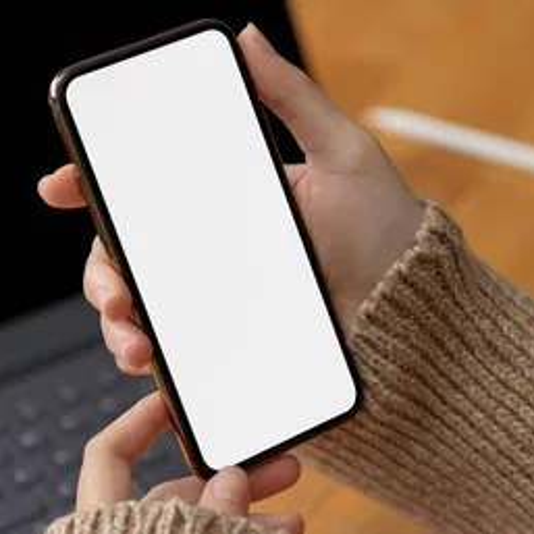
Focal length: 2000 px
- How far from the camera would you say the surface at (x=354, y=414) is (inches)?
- The camera is separated from the surface at (x=354, y=414) by 27.3 in.
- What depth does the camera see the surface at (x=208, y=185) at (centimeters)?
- From where the picture was taken, the surface at (x=208, y=185) is about 66.7 cm away.
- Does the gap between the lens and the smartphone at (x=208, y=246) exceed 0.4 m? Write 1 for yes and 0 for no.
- 1
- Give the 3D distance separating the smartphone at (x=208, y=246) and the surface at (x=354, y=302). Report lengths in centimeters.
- Measured point to point, the smartphone at (x=208, y=246) and the surface at (x=354, y=302) are 6.2 cm apart.
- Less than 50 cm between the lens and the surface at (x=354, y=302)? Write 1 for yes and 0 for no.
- 0
